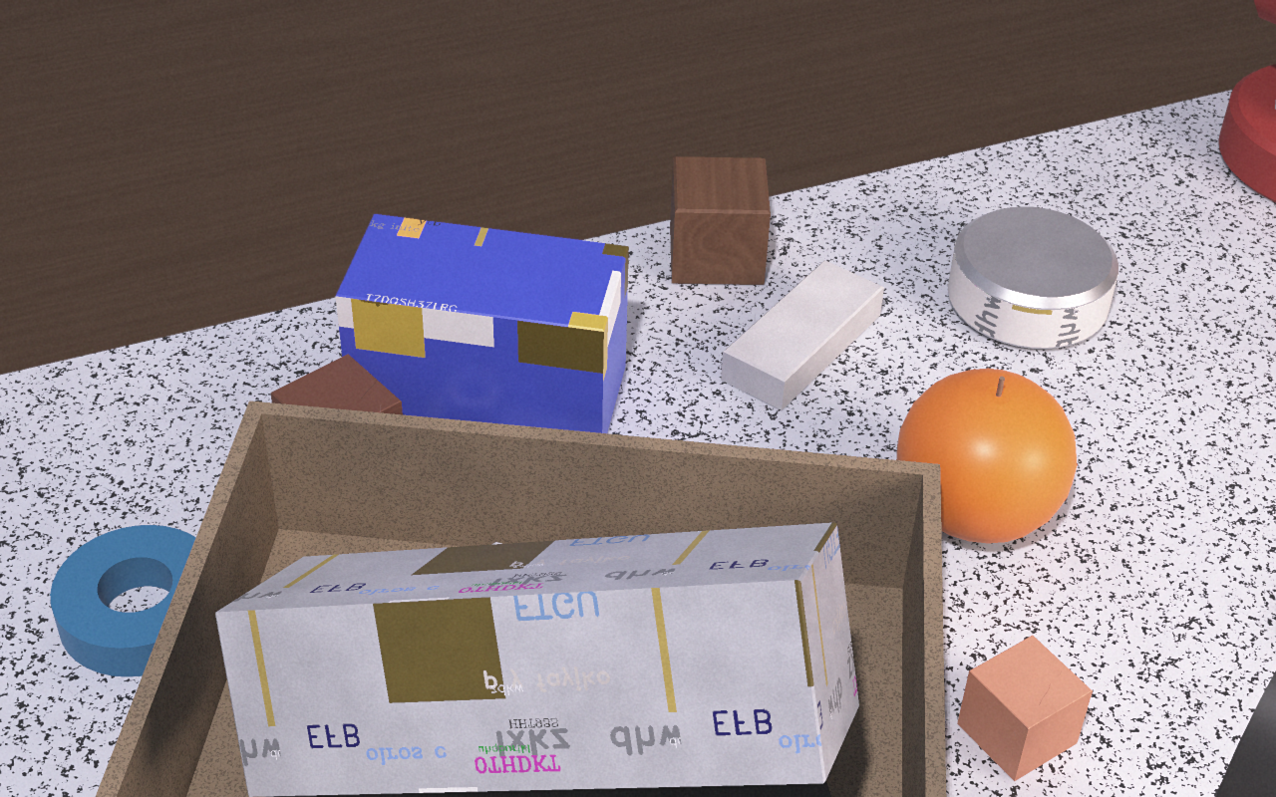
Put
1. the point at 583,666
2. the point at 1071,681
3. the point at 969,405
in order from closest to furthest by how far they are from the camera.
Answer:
the point at 583,666, the point at 1071,681, the point at 969,405

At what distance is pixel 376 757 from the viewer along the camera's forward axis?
648 mm

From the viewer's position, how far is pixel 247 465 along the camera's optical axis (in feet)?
2.606

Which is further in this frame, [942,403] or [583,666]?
[942,403]

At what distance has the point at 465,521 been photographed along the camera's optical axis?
841 millimetres

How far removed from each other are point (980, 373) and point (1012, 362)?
12.1 centimetres

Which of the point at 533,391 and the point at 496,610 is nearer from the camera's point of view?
the point at 496,610

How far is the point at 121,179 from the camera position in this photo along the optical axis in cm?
236.6

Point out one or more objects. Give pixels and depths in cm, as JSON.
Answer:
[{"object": "block", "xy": [719, 220], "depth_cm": 97.2}]

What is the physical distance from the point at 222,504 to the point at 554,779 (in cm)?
21.5

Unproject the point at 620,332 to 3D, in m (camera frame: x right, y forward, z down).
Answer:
(-0.009, 0.911, -0.032)

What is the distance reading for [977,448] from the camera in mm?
817

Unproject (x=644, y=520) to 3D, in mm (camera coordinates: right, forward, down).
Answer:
(3, 828, 54)

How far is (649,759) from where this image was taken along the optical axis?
62.0cm

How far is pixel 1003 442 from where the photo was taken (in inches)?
32.14

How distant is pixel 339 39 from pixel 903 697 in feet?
6.608

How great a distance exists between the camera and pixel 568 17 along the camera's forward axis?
268.4 cm

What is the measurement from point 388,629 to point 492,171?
1.803 meters
